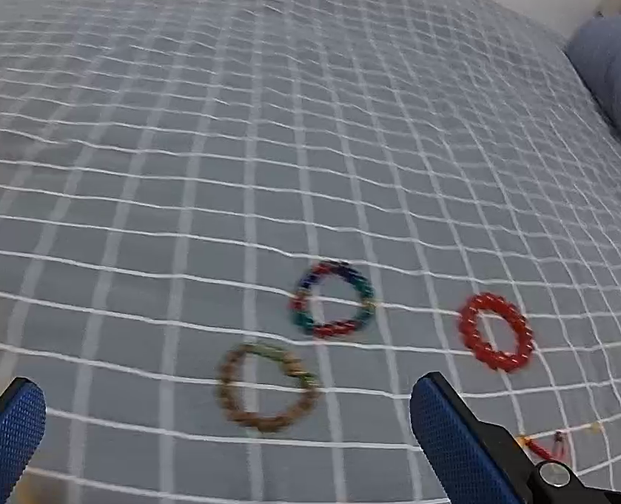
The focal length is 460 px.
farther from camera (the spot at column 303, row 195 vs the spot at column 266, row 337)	The spot at column 303, row 195
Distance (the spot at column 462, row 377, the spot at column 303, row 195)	20.2 cm
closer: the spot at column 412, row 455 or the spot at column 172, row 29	The spot at column 412, row 455
